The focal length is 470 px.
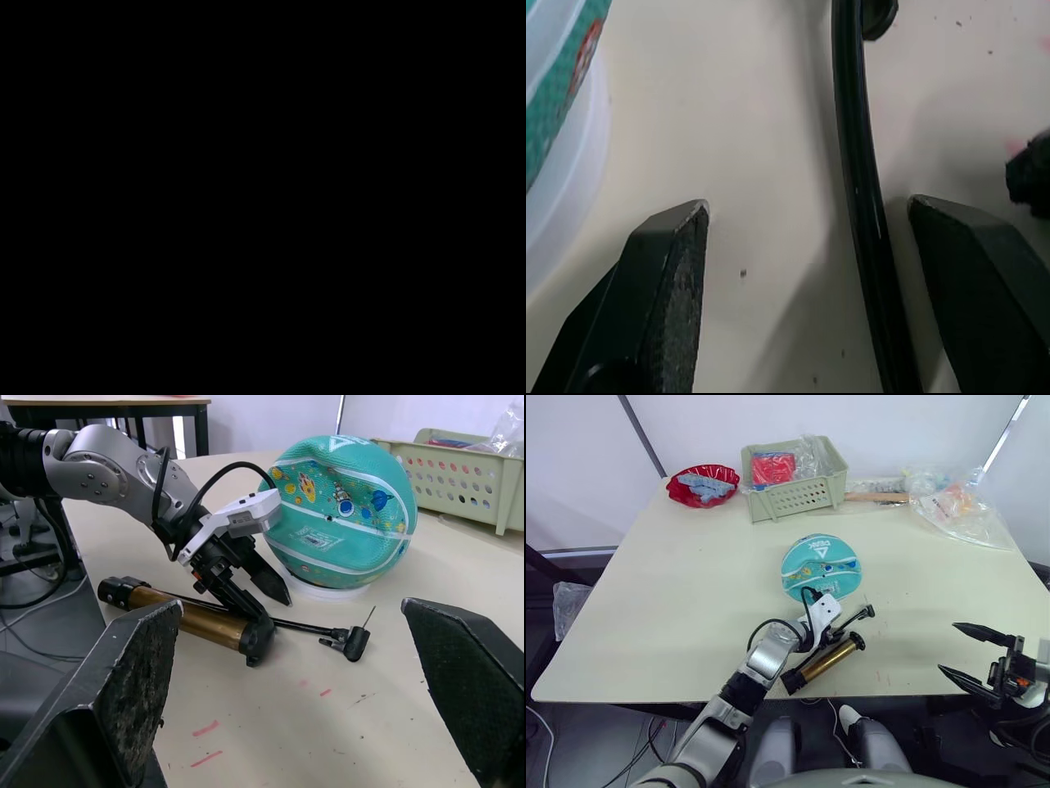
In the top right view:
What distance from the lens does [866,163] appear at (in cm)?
9.8

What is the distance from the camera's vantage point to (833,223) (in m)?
0.102

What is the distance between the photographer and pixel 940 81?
4.61 inches

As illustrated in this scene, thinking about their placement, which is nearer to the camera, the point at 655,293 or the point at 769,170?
the point at 655,293

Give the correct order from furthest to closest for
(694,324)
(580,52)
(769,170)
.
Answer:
(769,170), (694,324), (580,52)

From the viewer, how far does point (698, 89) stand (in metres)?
0.114

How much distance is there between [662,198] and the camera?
0.337ft

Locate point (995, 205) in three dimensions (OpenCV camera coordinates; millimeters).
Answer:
(46, 2, 107)

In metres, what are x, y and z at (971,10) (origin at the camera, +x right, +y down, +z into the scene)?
(0.050, -0.051, 0.128)

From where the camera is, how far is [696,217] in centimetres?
8.3

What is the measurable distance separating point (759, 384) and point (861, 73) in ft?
0.214

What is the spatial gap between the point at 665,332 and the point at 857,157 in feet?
0.175

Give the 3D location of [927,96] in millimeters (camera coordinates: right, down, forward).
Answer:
(34, -24, 115)

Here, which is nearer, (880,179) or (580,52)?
(580,52)

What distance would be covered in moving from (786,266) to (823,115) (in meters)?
0.037

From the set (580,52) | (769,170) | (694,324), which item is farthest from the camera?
(769,170)

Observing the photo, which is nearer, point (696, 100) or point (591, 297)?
point (591, 297)

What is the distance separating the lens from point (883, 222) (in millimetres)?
96

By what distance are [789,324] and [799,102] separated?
52 millimetres

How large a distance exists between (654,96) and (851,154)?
0.050 m

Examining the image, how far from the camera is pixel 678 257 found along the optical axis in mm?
72

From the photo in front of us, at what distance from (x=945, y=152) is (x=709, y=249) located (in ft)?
0.190

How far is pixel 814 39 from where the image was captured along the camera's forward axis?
12.3cm
